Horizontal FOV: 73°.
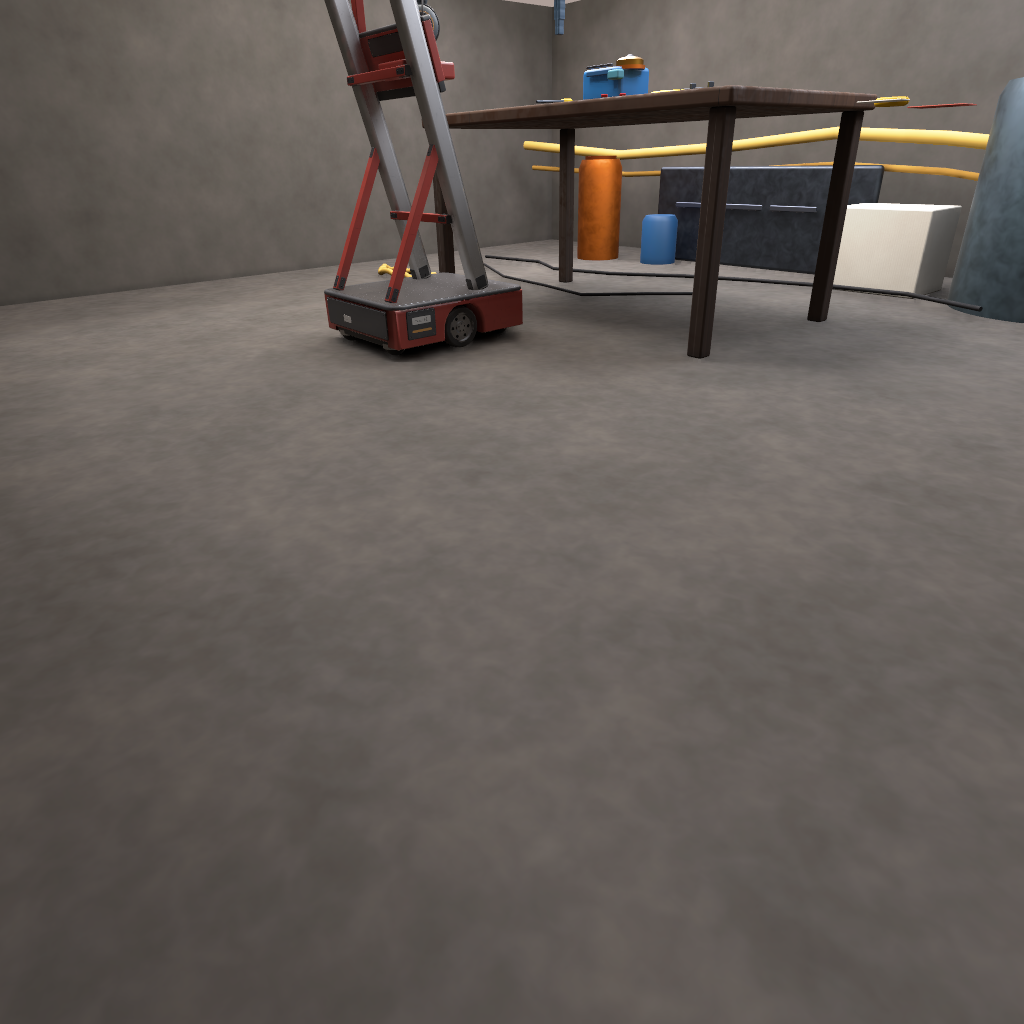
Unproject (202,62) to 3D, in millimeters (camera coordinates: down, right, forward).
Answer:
(-2478, -1706, 3818)

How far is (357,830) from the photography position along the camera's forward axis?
2.419 feet

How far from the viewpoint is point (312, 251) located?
14.965 ft

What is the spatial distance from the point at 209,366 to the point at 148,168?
217.1 cm

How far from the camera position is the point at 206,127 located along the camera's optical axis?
3.934 m

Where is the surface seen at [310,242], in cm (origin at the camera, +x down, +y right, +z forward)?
(-176.4, -131.9, 453.3)

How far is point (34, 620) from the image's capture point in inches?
43.05

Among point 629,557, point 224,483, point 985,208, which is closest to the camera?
point 629,557

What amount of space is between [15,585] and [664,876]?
1145 millimetres

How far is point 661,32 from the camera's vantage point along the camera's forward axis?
4.512 meters

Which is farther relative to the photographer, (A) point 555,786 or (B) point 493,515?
(B) point 493,515

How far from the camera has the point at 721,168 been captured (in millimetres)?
2104

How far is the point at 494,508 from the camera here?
1.404 m

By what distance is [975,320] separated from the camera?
279.3 centimetres

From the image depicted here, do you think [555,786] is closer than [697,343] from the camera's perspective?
Yes

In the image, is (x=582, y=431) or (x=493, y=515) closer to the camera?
(x=493, y=515)

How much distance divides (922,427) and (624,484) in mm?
850

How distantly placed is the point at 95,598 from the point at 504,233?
4.991 metres

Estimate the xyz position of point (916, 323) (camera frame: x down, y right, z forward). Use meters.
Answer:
(-0.754, 1.618, 2.771)

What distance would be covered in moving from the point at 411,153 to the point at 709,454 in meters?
4.089

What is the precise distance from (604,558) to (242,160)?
402.0 cm

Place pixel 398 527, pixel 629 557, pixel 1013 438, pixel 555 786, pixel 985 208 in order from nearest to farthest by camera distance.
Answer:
pixel 555 786
pixel 629 557
pixel 398 527
pixel 1013 438
pixel 985 208

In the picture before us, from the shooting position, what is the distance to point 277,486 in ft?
4.998
